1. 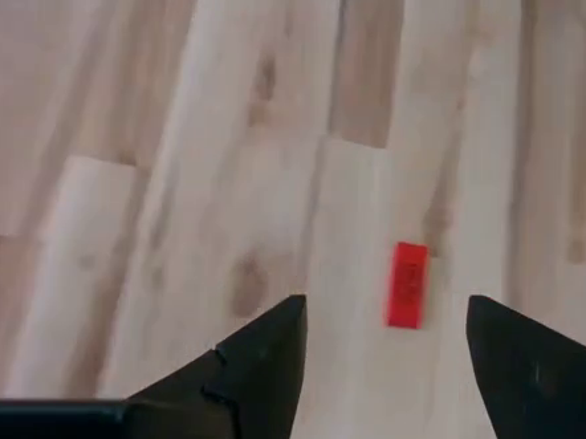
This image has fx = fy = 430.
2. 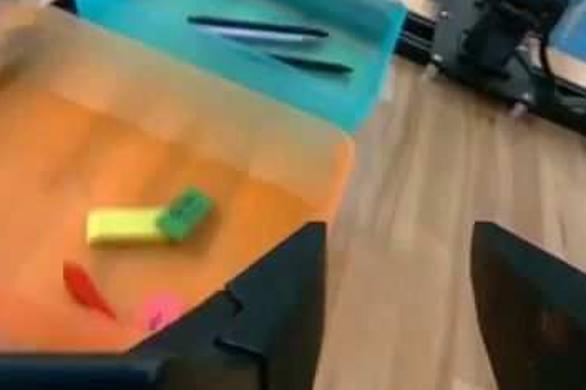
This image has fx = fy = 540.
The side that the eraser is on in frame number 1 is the right.
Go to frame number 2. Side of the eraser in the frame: left.
